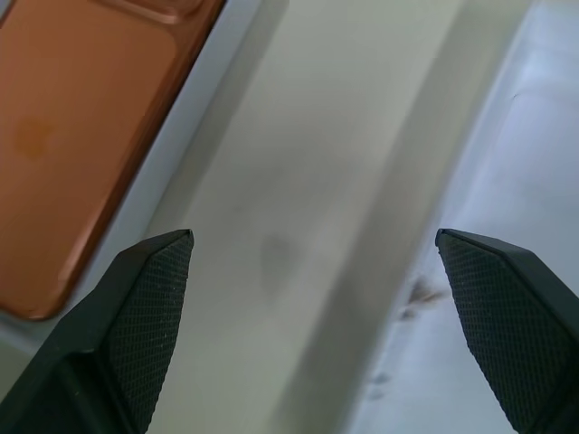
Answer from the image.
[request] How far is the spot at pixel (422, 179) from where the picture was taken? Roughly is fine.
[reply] About 14 cm
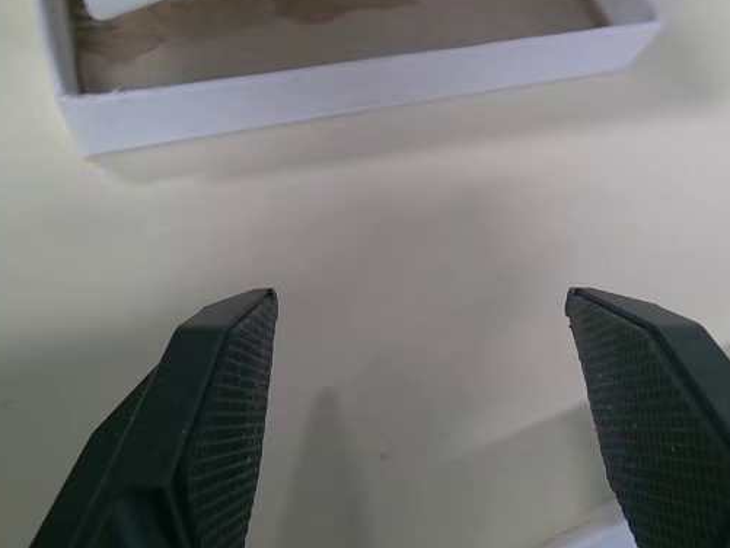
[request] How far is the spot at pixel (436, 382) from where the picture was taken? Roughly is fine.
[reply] About 13 cm
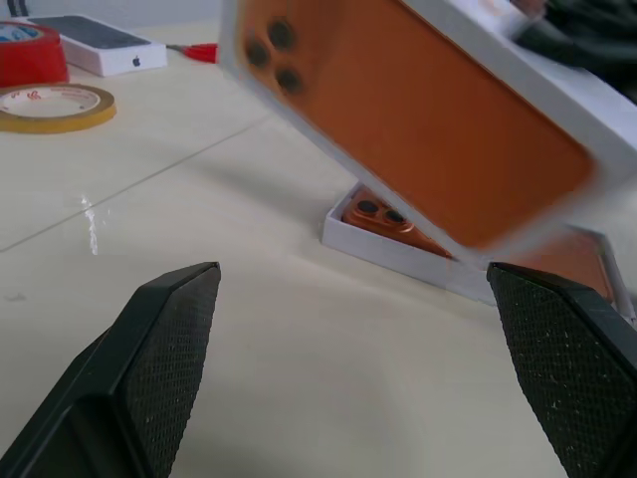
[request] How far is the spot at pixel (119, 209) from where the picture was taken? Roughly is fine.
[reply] About 25 cm
